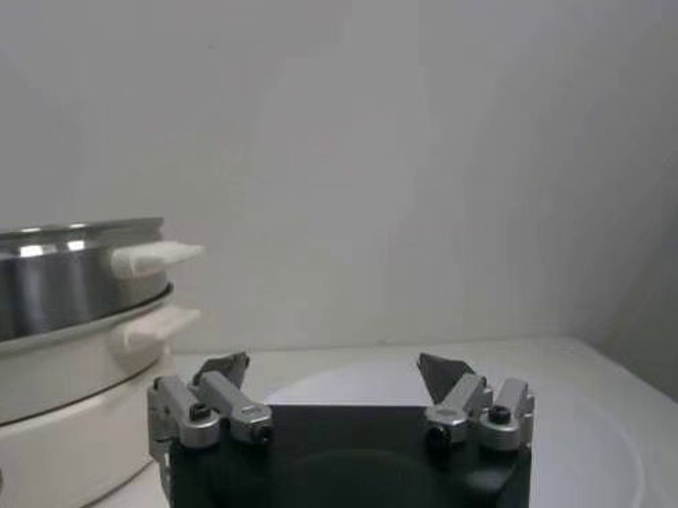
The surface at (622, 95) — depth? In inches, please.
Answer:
24.9 in
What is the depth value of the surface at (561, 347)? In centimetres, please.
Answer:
64.1 cm
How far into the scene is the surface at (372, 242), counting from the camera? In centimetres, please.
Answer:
67.0 cm
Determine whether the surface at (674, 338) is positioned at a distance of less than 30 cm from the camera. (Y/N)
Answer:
N
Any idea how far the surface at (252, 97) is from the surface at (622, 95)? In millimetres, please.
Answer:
512 mm
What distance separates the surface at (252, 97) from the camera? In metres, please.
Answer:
0.655 m
